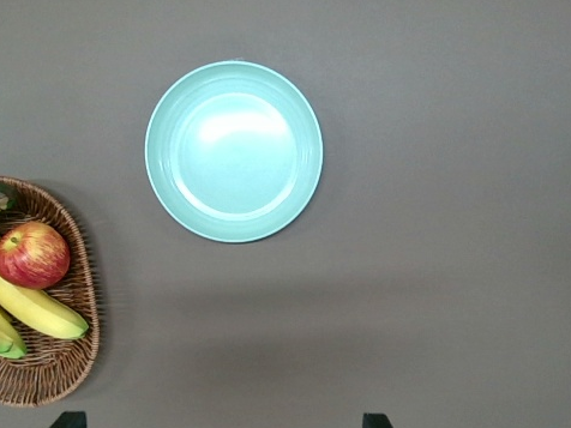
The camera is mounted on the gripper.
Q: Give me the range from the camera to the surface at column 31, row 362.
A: 553 mm.
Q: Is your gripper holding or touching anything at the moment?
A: No, nothing.
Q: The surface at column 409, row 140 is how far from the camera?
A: 543 mm.
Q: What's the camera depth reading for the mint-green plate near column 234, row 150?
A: 536 mm.
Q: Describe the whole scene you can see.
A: A round, pale turquoise plate sits empty on a plain grey surface. To the left, partly out of view, is a brown woven basket holding a red and yellow apple, yellow bananas and a bit of something dark green. The dark tips of the gripper just show at the bottom edge.
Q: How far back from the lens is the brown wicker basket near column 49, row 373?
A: 549 mm.
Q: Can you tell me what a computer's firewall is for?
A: Blocking unwanted network traffic.
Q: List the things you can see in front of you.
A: I can see a light turquoise plate, a wicker basket, an apple, bananas, part of a dark green item and the tips of my gripper.
